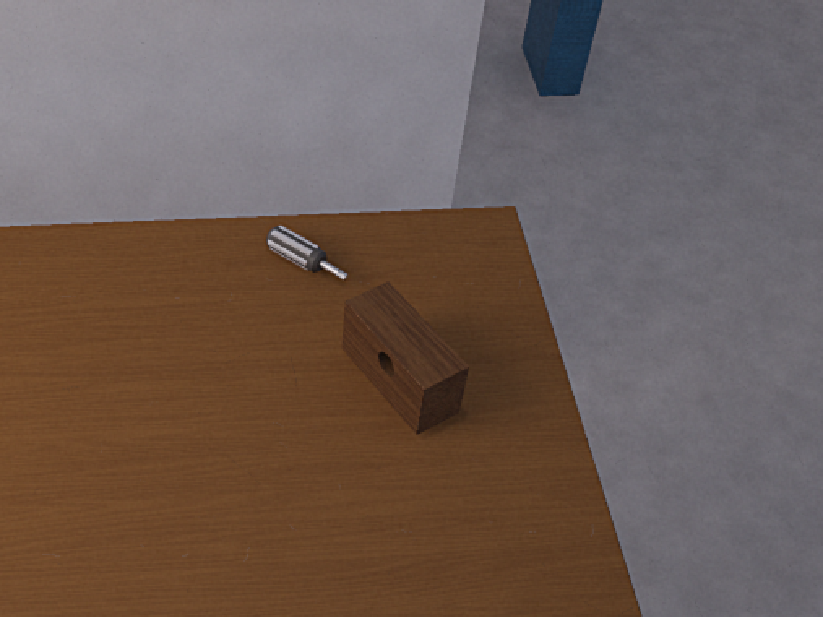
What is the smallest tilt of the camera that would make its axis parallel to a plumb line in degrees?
44°
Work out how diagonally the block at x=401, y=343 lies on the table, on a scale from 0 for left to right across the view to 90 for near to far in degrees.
54°
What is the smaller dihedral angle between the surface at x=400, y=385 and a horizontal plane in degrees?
90°
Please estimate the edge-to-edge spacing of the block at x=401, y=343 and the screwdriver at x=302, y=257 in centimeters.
6.4 centimetres
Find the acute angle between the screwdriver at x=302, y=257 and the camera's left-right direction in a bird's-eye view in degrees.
34°
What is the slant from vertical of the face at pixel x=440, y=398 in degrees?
0°
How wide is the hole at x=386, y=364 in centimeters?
2.4 centimetres
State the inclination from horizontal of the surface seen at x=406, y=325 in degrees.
0°
